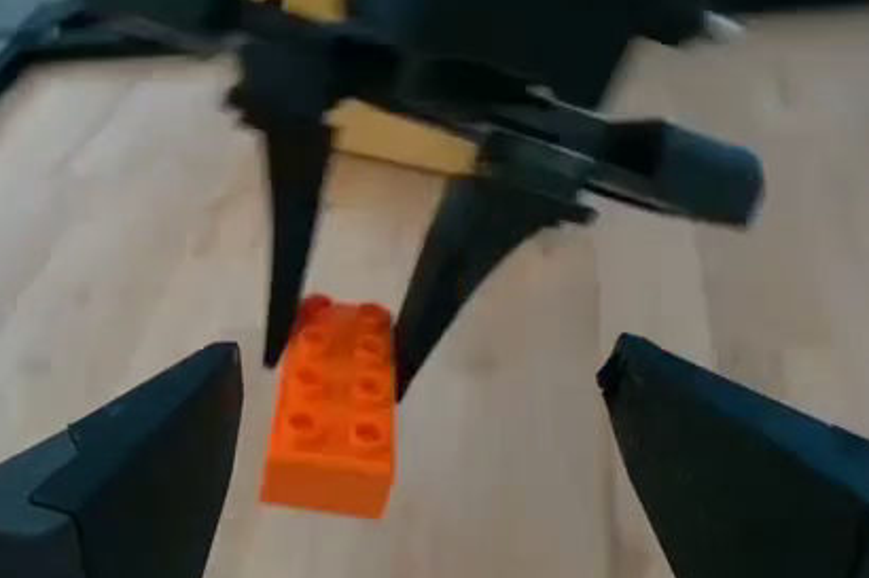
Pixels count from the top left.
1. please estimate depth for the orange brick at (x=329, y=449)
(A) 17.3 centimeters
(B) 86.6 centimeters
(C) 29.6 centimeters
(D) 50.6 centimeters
A
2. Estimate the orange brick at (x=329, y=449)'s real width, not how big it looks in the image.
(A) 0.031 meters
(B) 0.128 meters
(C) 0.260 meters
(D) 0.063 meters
A
